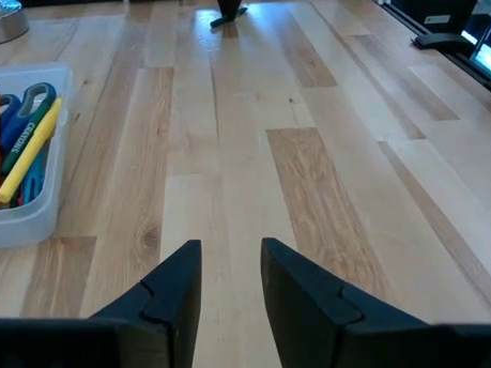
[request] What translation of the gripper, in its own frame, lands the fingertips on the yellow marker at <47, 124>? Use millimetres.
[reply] left by 138 millimeters, then up by 14 millimeters, then forward by 192 millimeters
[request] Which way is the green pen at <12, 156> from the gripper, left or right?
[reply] left
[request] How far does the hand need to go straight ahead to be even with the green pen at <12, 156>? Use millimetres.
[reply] 159 millimeters
